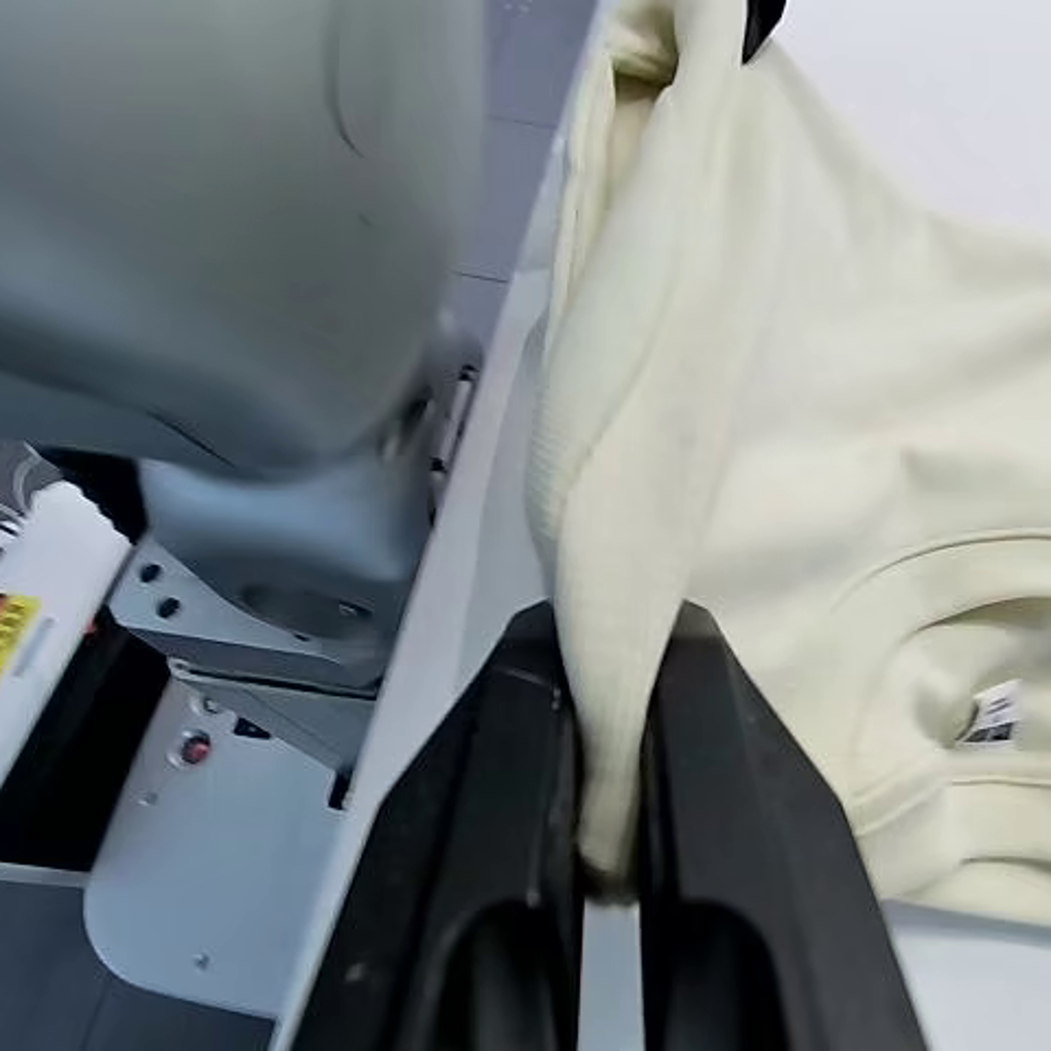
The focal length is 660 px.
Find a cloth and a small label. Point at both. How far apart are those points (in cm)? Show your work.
Cloth: pixel (977, 480), depth ≈ 16.7 cm
Small label: pixel (997, 717), depth ≈ 15.3 cm
Offset across the image ≈ 5.6 cm
Depth offset = 16.7 - 15.3 = 1.4 cm
Straight-line distance = sqrt(offset across the image^2 + depth offset^2) = sqrt(5.6^2 + 1.4^2) = 5.8 cm
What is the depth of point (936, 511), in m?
0.163
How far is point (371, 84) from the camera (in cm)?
10.2
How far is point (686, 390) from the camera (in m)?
0.089
